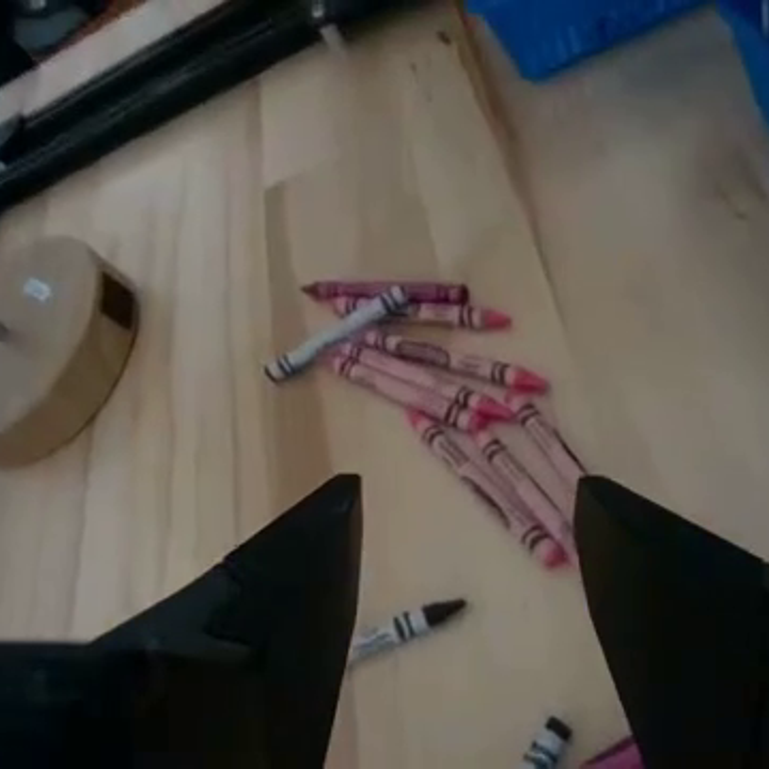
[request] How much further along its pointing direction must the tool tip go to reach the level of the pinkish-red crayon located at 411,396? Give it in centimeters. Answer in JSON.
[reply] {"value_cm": 17.7}
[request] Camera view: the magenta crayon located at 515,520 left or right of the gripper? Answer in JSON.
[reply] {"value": "right"}
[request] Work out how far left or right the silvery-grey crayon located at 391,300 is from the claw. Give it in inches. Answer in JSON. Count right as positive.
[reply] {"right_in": -0.8}
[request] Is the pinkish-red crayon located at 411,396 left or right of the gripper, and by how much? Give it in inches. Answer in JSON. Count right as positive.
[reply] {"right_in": -0.4}
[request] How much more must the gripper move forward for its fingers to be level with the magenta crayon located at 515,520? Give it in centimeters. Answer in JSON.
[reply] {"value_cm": 12.3}
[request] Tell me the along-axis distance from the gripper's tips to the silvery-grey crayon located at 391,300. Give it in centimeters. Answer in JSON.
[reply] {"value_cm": 21.0}
